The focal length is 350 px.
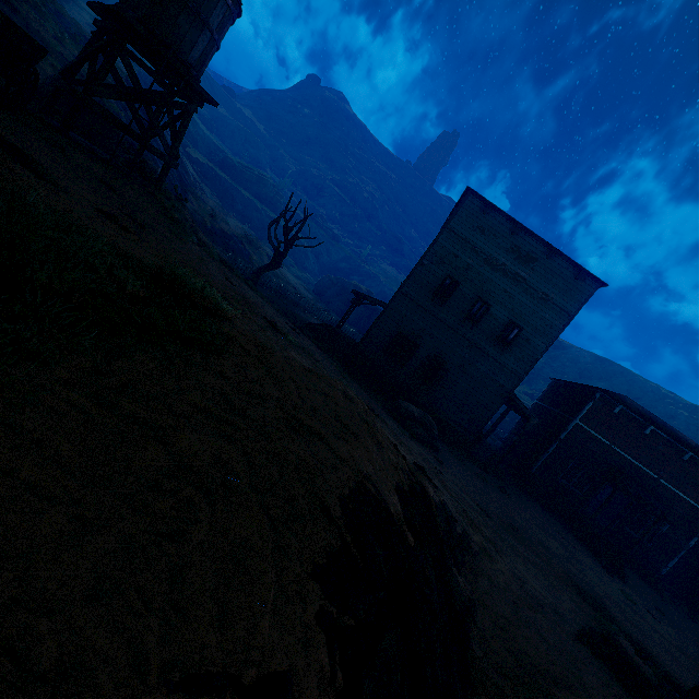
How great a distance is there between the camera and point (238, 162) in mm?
58094

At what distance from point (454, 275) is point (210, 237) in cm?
2033

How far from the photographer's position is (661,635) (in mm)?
12453

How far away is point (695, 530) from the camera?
18.2m

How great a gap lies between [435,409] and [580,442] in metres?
8.52

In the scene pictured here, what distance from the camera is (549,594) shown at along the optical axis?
959 cm

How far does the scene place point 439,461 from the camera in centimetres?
1425

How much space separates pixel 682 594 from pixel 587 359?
2210 inches

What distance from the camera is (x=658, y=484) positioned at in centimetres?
1861

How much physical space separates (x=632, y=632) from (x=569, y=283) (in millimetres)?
14091

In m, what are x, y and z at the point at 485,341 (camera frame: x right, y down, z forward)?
(7.12, -0.43, 18.31)

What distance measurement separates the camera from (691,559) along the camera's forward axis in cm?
2098

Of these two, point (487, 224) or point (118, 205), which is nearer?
point (118, 205)

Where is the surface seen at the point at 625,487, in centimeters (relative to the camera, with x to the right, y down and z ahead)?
(1356, 679, 1719)

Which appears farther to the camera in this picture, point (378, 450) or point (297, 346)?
point (297, 346)

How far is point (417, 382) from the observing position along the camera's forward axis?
1888cm

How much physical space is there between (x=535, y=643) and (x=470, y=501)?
16.9 ft

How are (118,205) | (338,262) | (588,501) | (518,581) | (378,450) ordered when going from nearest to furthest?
(378,450) → (118,205) → (518,581) → (588,501) → (338,262)

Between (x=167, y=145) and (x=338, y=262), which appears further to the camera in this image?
(x=338, y=262)

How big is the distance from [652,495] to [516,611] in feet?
52.9

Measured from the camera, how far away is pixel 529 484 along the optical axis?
20203 millimetres

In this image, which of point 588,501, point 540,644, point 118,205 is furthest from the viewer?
point 588,501

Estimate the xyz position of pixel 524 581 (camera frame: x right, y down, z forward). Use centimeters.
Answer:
(458, 606, 912)
